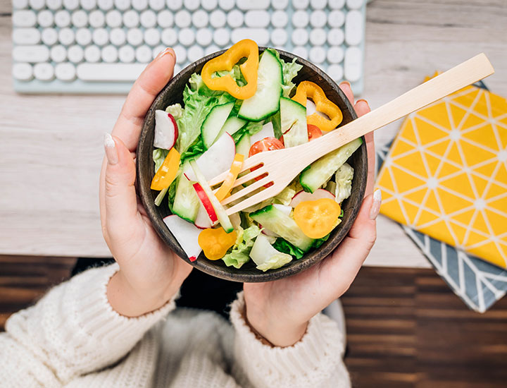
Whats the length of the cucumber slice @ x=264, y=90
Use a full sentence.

The object referred to as the cucumber slice @ x=264, y=90 is roughly 4.7 centimeters long.

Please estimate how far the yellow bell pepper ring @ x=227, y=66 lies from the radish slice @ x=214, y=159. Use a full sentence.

The 3D distance between the yellow bell pepper ring @ x=227, y=66 and the radish slice @ x=214, y=159 comes to 6.5 centimeters.

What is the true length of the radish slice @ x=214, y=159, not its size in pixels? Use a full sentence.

The estimated length of the radish slice @ x=214, y=159 is 4.0 centimeters.

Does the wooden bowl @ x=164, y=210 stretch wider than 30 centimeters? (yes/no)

No

